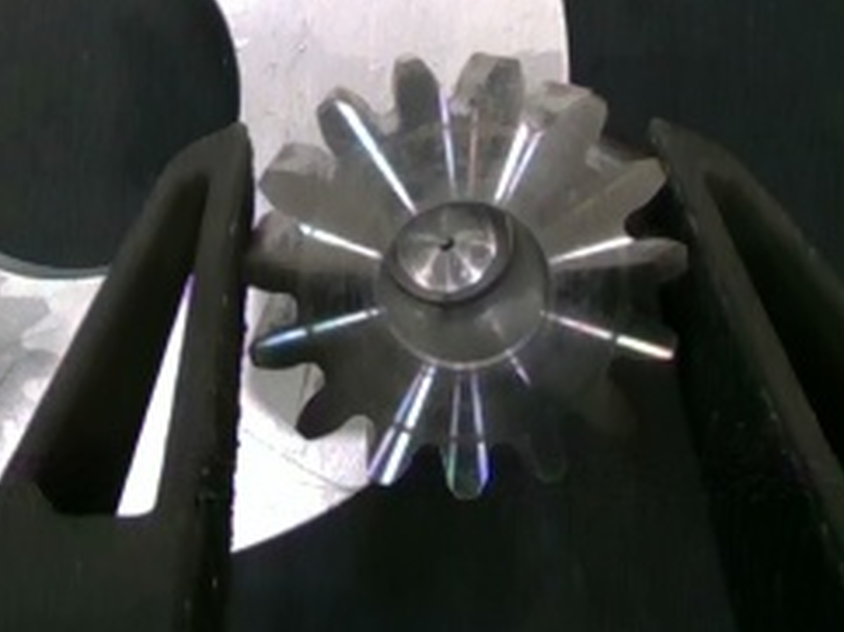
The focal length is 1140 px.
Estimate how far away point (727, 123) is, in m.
0.155
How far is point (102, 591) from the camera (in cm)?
7.1
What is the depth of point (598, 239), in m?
0.102
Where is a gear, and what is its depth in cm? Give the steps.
Pixel: (462, 267)
Edges: (256, 245), (647, 301)
Span in the image = √((647 - 256)² + (301 - 245)²) = 395 px
Physical span ≈ 3.6 cm
Depth = focal length × physical span / span in the image = 1140 × 3.6 / 395 = 10.4 cm
